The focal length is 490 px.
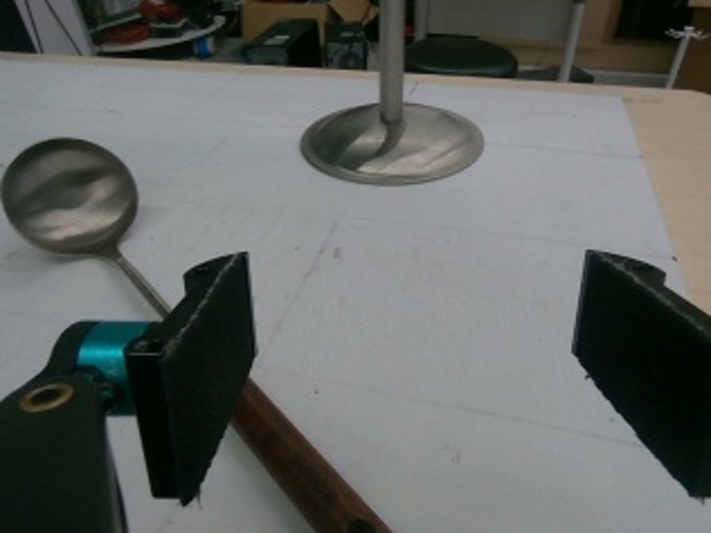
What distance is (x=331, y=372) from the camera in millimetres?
219

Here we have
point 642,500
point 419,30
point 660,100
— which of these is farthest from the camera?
point 419,30

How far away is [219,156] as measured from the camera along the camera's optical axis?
392 millimetres

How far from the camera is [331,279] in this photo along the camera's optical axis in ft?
0.88

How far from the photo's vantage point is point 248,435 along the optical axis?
0.19m

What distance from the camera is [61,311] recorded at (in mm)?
259

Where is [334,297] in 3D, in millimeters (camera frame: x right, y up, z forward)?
(-11, -16, 257)

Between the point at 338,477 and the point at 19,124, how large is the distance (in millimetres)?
476

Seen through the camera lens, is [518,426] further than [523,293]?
No

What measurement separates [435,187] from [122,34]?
120.20 inches

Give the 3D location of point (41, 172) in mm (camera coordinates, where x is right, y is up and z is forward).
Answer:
(-180, 54, 282)

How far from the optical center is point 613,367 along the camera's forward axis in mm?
90

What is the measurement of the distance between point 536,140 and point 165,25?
2968 millimetres

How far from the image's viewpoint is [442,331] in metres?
0.23

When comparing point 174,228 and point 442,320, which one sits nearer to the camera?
point 442,320

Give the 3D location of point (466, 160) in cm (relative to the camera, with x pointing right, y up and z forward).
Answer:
(8.3, 7.8, 36.1)

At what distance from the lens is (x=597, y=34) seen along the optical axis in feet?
6.90

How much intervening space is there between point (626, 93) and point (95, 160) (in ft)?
1.51

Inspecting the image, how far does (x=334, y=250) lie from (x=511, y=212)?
11.8 centimetres

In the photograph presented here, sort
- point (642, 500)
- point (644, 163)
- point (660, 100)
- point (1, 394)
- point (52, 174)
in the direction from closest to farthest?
point (642, 500), point (1, 394), point (52, 174), point (644, 163), point (660, 100)

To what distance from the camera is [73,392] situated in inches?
2.36

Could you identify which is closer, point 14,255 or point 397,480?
point 397,480

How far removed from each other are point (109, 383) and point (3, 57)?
78.6 centimetres
